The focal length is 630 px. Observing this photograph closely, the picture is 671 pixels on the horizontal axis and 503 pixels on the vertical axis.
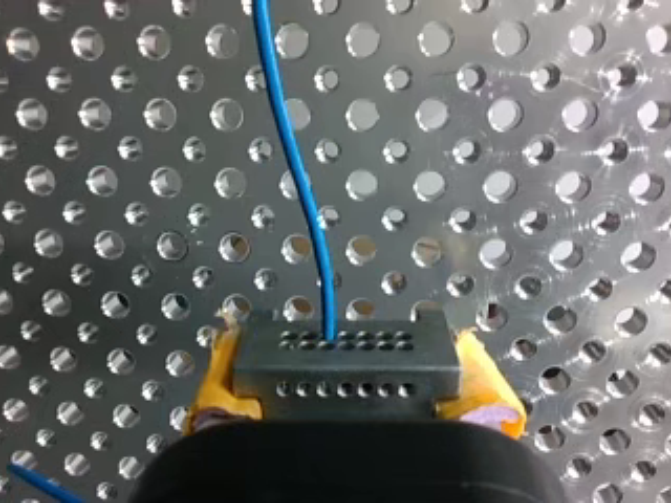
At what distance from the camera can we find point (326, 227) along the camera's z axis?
0.19 metres

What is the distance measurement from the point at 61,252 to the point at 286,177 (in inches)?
3.06

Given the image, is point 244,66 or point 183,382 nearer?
point 244,66

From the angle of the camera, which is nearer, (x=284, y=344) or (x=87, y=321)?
(x=284, y=344)

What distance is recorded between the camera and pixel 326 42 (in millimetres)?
180

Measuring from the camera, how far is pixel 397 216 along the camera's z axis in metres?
0.19

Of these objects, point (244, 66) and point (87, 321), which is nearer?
point (244, 66)

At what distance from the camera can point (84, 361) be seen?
0.21 metres

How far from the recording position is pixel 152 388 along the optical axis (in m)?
0.21

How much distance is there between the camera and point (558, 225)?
0.18 meters

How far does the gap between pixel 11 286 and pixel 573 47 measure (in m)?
0.19

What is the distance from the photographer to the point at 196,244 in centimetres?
19.8

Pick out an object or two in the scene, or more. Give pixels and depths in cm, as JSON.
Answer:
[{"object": "perforated table", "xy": [47, 158], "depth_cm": 19.6}, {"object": "connector", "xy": [347, 357], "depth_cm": 12.6}]

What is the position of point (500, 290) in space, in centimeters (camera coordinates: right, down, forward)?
(5.0, 1.2, 19.1)

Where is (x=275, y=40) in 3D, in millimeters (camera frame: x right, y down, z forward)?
(-17, -59, 180)

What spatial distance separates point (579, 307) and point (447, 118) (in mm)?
69

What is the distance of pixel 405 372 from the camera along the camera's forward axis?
12.2 centimetres

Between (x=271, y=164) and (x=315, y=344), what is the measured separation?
0.249 ft
